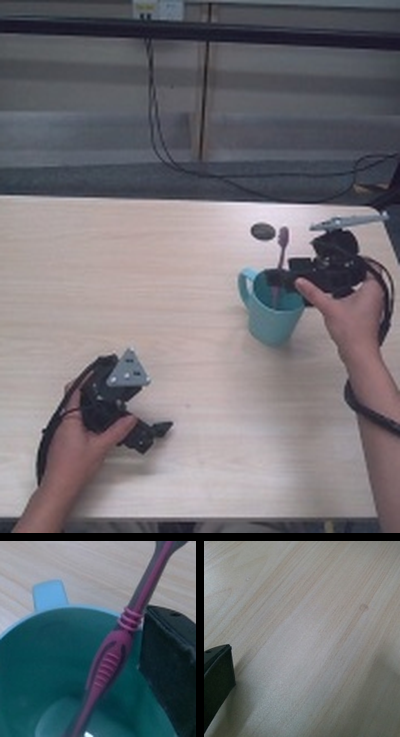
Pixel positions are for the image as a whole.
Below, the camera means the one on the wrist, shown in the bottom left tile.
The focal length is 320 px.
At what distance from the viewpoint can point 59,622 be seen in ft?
0.491

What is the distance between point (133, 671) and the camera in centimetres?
16.6

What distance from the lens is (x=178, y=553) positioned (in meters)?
0.286

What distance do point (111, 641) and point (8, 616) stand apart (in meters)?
0.160

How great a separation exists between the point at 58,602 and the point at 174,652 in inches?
3.06

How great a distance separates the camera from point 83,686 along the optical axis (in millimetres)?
208

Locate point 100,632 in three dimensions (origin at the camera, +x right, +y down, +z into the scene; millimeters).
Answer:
(1, -3, 153)

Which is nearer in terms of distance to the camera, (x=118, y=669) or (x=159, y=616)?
(x=159, y=616)

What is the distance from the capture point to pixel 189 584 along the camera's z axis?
27.0cm

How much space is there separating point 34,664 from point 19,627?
1.37 inches

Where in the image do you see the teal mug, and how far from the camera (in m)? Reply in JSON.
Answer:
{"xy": [117, 717], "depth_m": 0.213}

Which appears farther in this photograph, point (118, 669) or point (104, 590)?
point (104, 590)

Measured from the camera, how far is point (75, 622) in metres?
0.150

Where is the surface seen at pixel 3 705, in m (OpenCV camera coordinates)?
(-0.048, 0.034, 0.162)

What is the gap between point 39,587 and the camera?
0.529ft

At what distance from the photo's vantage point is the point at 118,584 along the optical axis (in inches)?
10.68

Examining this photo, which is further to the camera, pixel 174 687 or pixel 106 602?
pixel 106 602

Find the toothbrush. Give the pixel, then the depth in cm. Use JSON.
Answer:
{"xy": [139, 603], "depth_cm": 10.7}

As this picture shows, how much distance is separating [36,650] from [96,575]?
134mm
